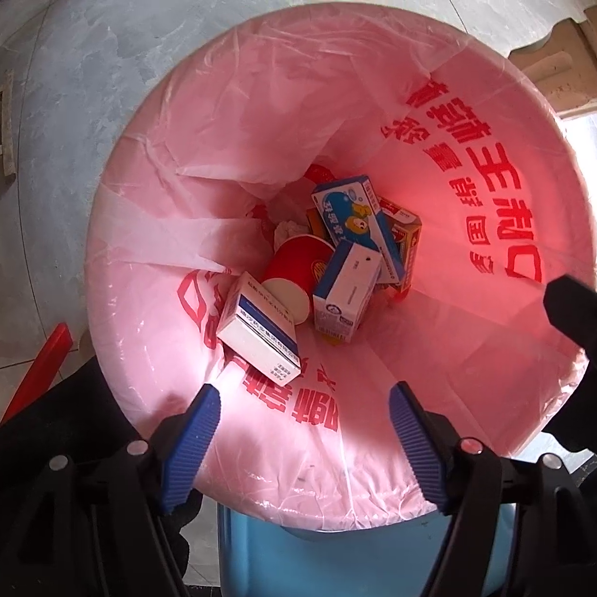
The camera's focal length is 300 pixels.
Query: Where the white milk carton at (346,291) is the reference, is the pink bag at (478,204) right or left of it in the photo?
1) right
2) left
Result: 1)
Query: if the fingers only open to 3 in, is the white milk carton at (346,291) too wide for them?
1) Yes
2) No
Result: 2)
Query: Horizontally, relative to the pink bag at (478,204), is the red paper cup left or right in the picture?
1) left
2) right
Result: 1)
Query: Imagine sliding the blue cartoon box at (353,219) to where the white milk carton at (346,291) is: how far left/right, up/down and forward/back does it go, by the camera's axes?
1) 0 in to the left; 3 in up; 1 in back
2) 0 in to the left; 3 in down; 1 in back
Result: 2)
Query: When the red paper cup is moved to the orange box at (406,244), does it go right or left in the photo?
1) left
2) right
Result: 2)
